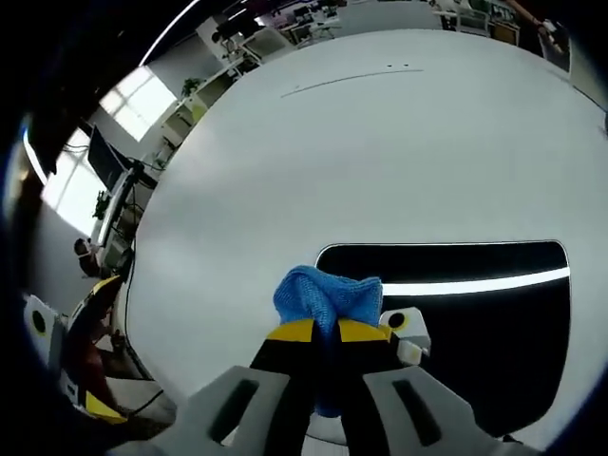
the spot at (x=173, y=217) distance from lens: 32.2 cm
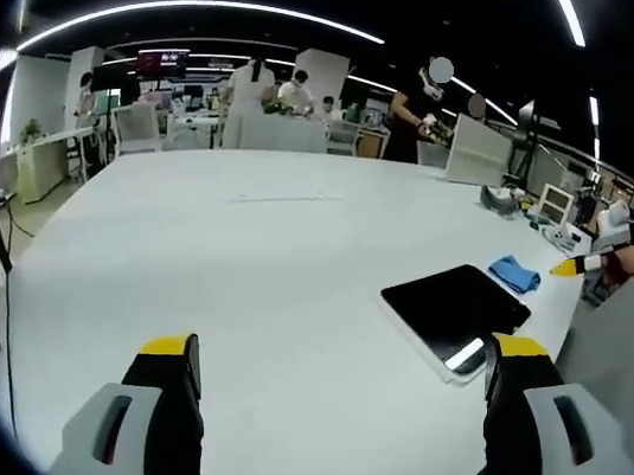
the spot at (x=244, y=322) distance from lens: 25.4 cm
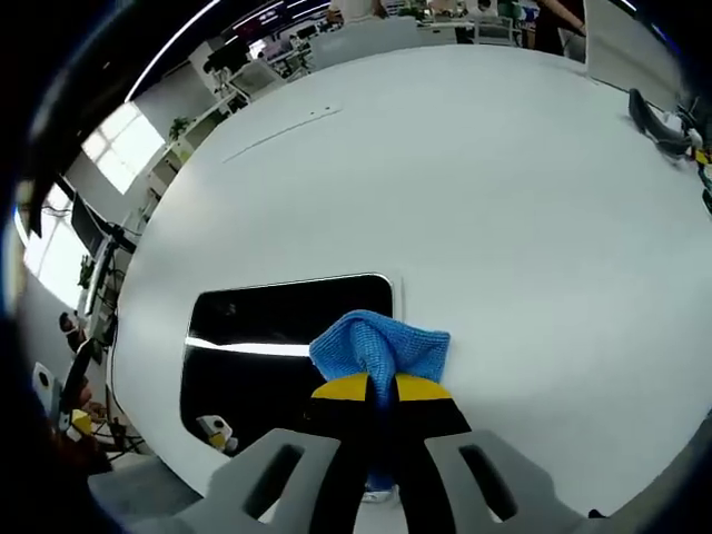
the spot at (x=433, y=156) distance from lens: 21.5 cm
